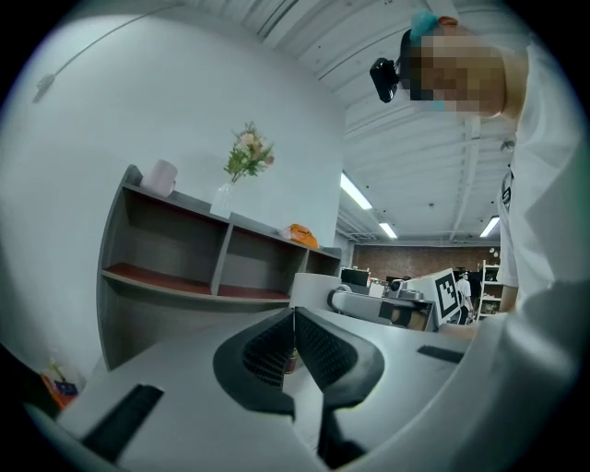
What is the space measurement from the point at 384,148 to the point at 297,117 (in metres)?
1.633

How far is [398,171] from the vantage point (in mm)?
1890

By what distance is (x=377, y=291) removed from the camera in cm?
218.5

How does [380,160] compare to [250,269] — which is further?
[380,160]

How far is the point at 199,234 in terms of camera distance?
1.364 feet

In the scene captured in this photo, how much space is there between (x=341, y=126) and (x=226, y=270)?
1.554m

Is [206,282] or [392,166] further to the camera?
[392,166]

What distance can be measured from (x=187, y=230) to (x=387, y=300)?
1.765ft

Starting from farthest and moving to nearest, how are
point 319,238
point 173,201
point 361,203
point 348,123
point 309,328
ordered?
1. point 361,203
2. point 348,123
3. point 319,238
4. point 173,201
5. point 309,328

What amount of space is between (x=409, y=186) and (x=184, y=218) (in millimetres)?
3148

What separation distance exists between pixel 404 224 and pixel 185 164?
4.582 metres

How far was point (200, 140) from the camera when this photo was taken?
0.413 meters

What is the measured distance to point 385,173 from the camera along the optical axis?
2.063m

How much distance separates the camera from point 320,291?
0.162 m

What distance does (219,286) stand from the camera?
0.431m

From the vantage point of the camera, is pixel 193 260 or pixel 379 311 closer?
pixel 379 311

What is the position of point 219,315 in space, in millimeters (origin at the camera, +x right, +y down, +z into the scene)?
(-285, 298, 443)

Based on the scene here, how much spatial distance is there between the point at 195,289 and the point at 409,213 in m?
4.040

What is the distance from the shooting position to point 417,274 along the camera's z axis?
3474 millimetres

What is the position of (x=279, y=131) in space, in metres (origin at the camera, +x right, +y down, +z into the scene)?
(-0.087, -0.577, 0.653)

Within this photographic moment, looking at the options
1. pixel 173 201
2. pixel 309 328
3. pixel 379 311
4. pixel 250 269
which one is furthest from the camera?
pixel 250 269

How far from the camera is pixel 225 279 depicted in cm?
47.1

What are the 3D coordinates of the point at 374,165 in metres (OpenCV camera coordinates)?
(1.317, -1.189, 1.991)
